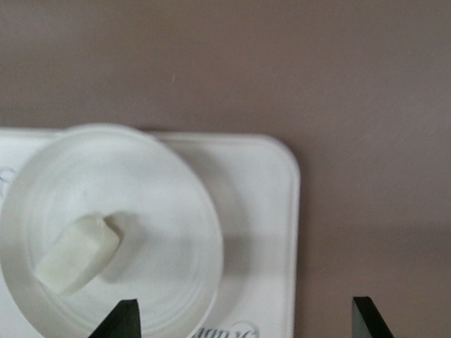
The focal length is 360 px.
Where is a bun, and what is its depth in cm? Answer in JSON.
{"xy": [77, 253], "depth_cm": 27.5}
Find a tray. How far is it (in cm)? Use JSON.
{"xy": [263, 227], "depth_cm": 29.6}
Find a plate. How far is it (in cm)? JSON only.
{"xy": [156, 181], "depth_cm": 30.5}
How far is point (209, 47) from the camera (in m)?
0.295
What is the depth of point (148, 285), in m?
0.314
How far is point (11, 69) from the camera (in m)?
0.321
